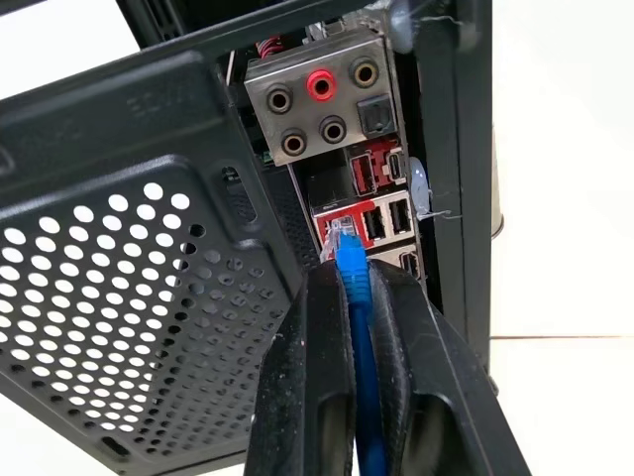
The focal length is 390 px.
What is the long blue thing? It is a blue network cable with a clear plug at its end.
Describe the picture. A black gripper holds a blue network cable up to the rear ports of a black computer case, with a pale surface behind.
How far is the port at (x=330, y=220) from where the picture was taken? Approximately 4.8 inches.
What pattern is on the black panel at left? It has a grid of small round holes.
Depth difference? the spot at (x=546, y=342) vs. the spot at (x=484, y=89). Approximately 4.4 inches.
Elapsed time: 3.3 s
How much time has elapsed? 3.3 seconds
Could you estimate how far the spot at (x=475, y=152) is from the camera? Approximately 4.2 inches.
